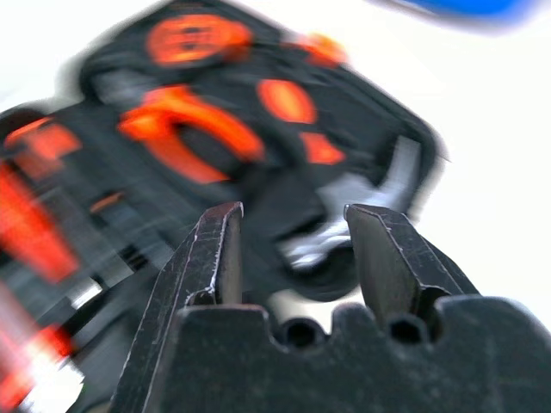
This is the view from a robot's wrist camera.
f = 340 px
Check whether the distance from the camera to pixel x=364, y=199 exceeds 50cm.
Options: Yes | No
No
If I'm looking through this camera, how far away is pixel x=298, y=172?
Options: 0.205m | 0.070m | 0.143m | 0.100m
0.205m
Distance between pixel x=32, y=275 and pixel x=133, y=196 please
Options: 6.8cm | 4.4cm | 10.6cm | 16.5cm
6.8cm
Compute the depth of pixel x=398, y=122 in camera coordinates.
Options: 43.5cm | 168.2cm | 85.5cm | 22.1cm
22.1cm
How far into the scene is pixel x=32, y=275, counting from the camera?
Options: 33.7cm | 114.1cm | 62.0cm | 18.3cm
18.3cm
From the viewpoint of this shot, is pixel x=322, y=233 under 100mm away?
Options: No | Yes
No
